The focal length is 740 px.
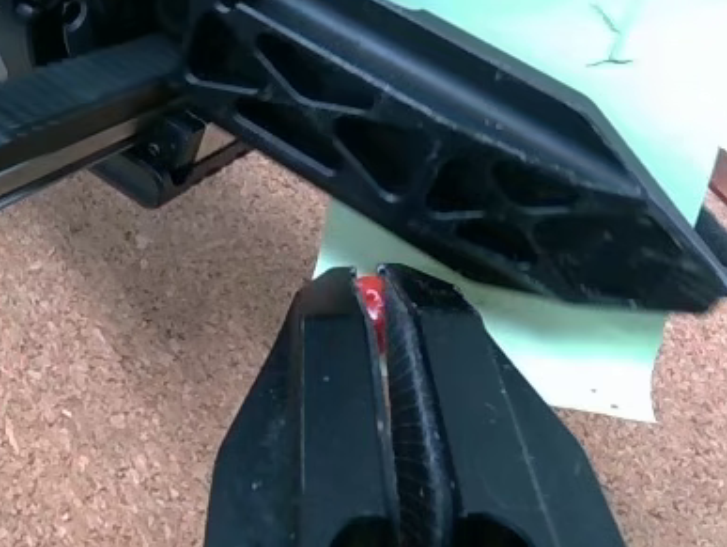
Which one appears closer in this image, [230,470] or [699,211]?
[230,470]

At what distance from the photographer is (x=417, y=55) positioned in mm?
91

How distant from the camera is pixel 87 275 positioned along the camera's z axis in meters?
0.179

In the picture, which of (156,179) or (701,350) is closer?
(156,179)

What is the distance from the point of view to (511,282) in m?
0.098

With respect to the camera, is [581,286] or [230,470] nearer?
[230,470]

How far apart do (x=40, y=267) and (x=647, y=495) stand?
15.8 cm

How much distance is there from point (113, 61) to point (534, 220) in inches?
2.24

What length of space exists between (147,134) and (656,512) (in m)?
0.150

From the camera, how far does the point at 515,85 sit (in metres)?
0.088

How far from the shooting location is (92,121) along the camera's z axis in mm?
87

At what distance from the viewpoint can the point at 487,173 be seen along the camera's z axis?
0.089 meters

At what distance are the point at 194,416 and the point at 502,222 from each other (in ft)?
0.329

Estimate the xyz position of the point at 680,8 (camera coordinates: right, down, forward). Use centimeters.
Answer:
(3.8, -3.2, 9.0)

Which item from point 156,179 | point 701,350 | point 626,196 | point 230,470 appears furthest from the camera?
point 701,350

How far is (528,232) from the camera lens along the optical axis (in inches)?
3.64

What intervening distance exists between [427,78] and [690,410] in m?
0.150

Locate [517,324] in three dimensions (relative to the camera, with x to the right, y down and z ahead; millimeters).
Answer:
(21, 7, 106)

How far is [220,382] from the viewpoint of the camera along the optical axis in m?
0.173

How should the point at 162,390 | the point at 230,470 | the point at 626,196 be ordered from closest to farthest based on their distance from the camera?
the point at 230,470
the point at 626,196
the point at 162,390

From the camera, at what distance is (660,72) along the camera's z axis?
9.3 centimetres

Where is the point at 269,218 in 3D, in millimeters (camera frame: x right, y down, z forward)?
(-26, -15, 202)

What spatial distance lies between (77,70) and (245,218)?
0.371 ft
